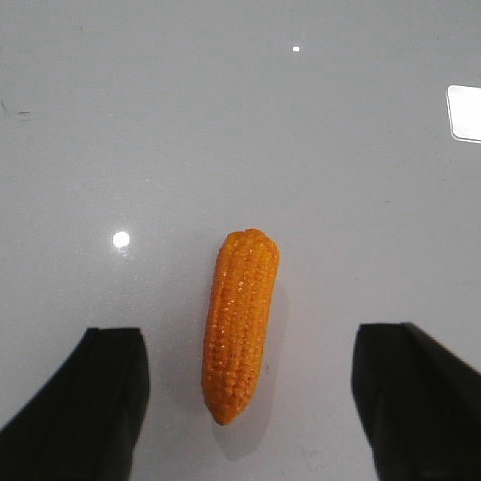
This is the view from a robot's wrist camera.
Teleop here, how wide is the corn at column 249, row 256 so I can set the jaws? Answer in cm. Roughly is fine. 4
